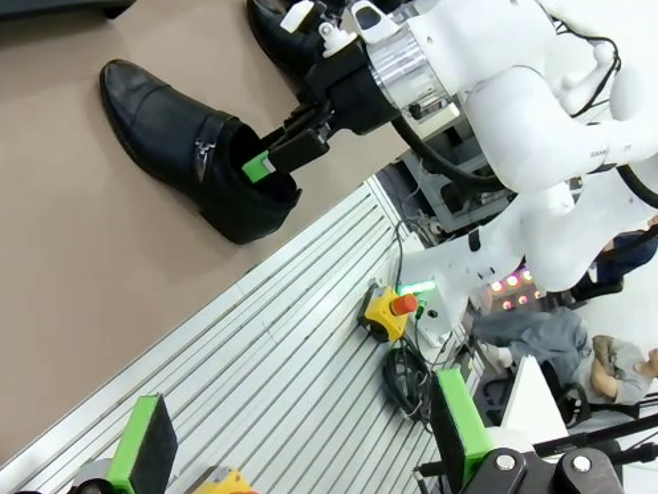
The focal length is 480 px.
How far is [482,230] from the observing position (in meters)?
0.928

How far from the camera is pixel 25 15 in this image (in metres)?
0.379

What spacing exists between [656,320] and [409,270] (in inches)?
108.24

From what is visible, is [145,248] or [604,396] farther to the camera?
[604,396]

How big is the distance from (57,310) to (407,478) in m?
0.753

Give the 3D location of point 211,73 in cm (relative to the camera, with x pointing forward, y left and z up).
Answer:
(63.7, 16.3, 24.6)

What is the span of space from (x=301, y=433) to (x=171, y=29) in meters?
0.642

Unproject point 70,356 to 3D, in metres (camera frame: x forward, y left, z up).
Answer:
(0.381, 0.231, -0.098)

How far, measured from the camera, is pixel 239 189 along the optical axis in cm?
50.7

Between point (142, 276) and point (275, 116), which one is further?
point (275, 116)

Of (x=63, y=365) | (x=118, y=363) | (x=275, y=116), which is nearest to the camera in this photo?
(x=63, y=365)

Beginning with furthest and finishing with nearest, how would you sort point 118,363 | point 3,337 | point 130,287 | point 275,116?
point 275,116 > point 130,287 > point 118,363 > point 3,337

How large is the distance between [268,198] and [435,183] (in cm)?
250.0

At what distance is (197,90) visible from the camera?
1.992 feet

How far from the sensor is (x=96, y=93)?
0.487m

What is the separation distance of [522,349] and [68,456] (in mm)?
2665

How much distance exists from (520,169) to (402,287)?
23.93 inches

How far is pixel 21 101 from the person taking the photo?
1.356ft

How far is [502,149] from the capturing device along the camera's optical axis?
430 mm

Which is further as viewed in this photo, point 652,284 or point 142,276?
point 652,284

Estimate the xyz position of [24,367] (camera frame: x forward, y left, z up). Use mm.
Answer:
(346, 260, -103)

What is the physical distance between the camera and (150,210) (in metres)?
0.497

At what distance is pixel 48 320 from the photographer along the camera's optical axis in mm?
376
